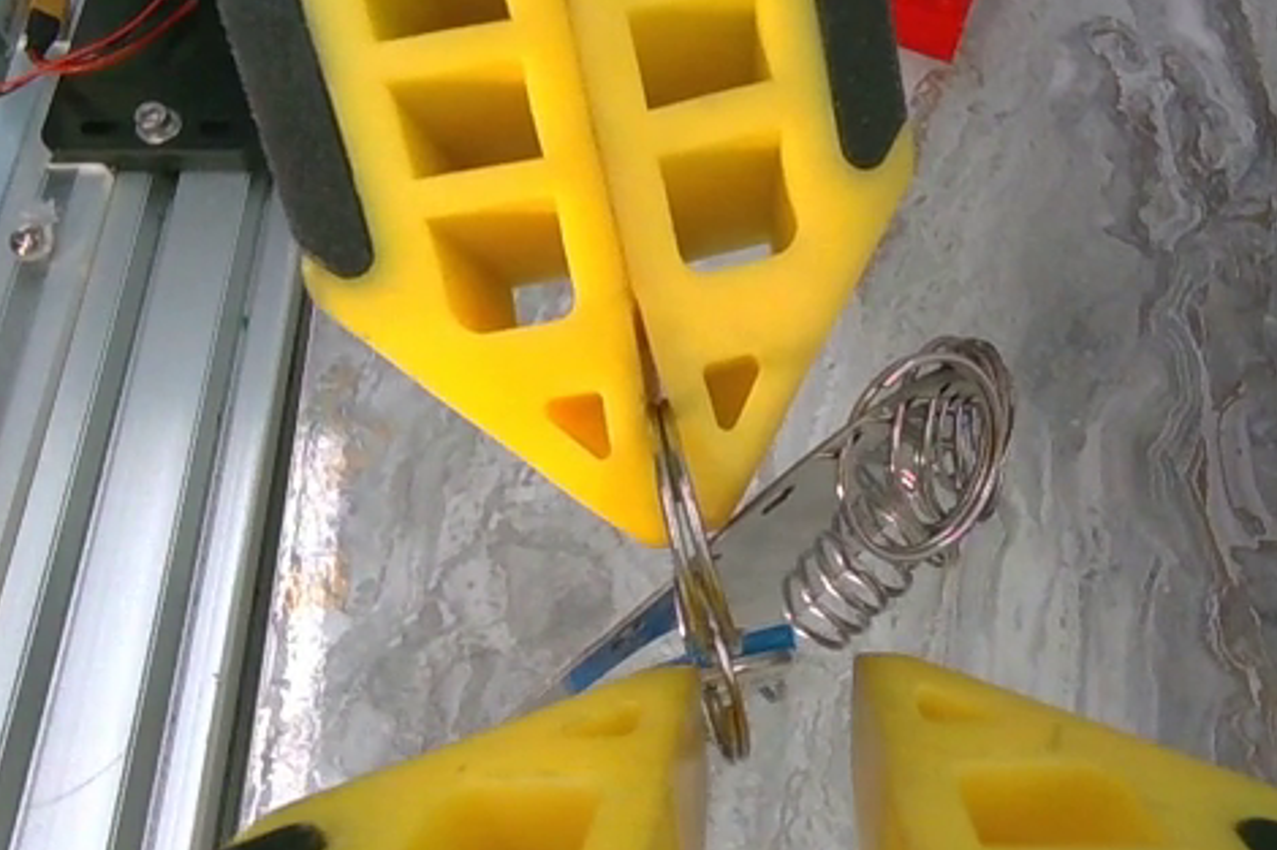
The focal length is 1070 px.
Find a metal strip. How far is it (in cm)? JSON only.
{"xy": [88, 797], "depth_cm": 24.8}
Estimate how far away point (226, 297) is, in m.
0.316
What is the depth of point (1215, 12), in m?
0.410
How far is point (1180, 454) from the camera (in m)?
0.316
